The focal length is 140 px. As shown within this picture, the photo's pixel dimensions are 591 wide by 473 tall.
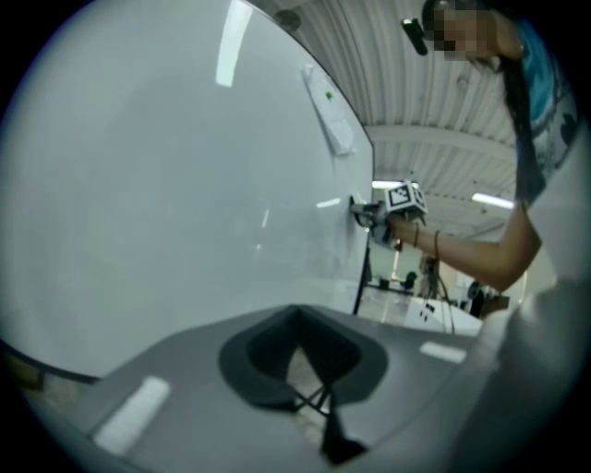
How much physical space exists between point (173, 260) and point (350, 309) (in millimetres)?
637

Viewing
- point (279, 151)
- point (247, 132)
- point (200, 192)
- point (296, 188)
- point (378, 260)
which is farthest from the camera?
point (378, 260)

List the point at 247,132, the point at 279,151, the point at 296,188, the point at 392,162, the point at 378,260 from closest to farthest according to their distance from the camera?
the point at 247,132 < the point at 279,151 < the point at 296,188 < the point at 392,162 < the point at 378,260

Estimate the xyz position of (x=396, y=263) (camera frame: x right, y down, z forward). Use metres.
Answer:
(3.544, 0.986, 4.266)

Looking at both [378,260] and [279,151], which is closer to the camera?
[279,151]

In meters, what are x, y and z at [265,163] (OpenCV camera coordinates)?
(-0.050, -0.116, 0.208)

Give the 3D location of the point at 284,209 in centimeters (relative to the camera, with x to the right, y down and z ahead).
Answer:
(-2.0, -4.7, 24.3)

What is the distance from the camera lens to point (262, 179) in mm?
207

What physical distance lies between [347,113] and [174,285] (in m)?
0.715

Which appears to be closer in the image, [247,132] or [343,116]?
[247,132]

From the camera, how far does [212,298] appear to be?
0.163 m

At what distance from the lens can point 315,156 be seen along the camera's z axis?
0.971 ft

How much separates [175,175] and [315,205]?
0.256m

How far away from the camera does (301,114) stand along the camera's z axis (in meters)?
0.256

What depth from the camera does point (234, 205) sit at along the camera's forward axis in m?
0.179

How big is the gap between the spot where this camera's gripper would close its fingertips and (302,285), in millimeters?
189

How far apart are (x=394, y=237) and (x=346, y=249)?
0.162m

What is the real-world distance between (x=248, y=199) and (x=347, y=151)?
38.7cm

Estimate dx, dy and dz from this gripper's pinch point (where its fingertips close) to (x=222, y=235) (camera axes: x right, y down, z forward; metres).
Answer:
(-0.106, -0.055, 0.061)

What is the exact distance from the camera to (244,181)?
0.186 m

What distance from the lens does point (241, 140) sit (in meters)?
0.174

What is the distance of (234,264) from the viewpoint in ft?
0.606

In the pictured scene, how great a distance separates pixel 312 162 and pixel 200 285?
311 millimetres

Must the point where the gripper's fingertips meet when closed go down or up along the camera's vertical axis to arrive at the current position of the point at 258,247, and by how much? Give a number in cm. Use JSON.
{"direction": "up", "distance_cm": 3.6}

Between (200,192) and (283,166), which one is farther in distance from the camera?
(283,166)

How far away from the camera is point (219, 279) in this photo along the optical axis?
170 millimetres

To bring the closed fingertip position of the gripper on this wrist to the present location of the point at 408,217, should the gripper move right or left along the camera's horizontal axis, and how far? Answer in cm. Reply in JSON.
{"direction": "right", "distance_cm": 27.5}
